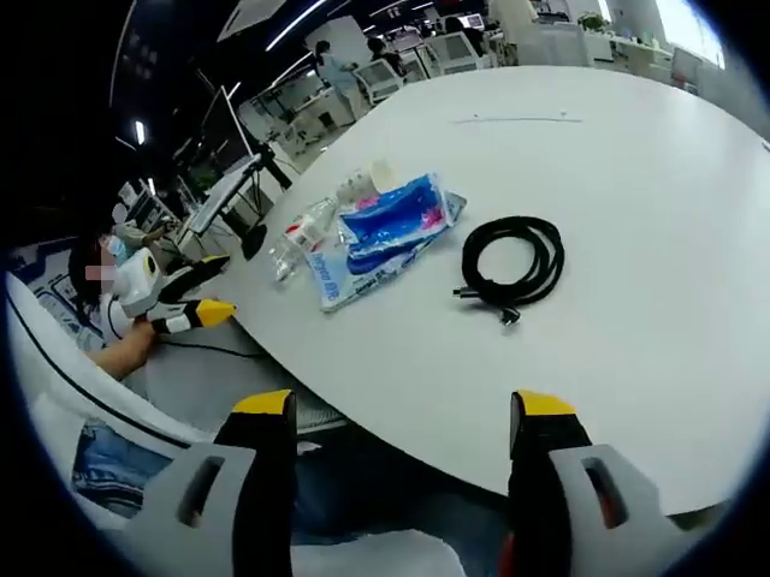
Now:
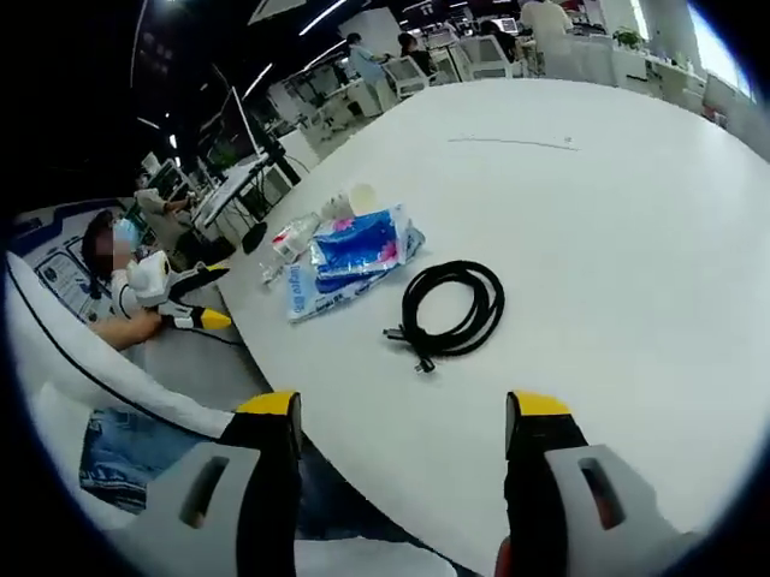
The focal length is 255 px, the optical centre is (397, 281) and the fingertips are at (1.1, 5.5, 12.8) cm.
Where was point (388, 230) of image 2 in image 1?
[426, 197]
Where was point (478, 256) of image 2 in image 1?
[523, 213]
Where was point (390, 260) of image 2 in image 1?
[435, 225]
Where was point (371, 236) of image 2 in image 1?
[407, 206]
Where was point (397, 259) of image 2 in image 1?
[444, 222]
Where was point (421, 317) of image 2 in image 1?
[485, 272]
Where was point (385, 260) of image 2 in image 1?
[429, 226]
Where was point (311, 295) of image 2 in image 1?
[344, 279]
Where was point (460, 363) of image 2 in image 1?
[537, 310]
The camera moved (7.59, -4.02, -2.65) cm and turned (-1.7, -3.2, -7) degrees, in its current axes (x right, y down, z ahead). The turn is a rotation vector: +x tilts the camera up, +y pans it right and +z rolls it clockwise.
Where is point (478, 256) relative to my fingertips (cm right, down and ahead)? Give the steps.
Same point in image 1: (523, 213)
Lens distortion: too large to triangulate
Estimated depth ≈ 28.3 cm
Right of the camera ≈ 9.3 cm
Down from the camera ≈ -2.8 cm
From the fingertips = (right, down, depth) − fingertips = (9.3, -2.8, 28.3) − (1.1, 5.5, 12.8) = (8.2, -8.3, 15.5) cm
Is that point where the fingertips would close? no
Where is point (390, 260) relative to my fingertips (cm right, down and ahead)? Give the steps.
Same point in image 1: (435, 225)
Lens distortion: small
Corrected for the turn = (435, 225) rotated by (1.7, 3.2, 7) degrees = (457, 222)
Disparity in x = 457 − 390 = 67 px
Pixels from centre = 457 − 397 = 60 px
Depth = (focal length × move right − pixels from centre × move ahead) ÷ disparity = (255 × 7.59 − 60 × (-2.65)) ÷ 67 = (1935.45 − (-159)) ÷ 67 = 2094.45 ÷ 67 = 31.3 cm
Right of the camera = (x − centre x) × depth ÷ focal length = (390 − 397) × 31.3 ÷ 255 = -0.9 cm
Down from the camera = (y − centre y) × depth ÷ focal length = (260 − 281) × 31.3 ÷ 255 = -2.6 cm
From the fingertips = (right, down, depth) − fingertips = (-0.9, -2.6, 31.3) − (1.1, 5.5, 12.8) = (-2.0, -8.1, 18.5) cm
Is that point where the fingertips would close? no
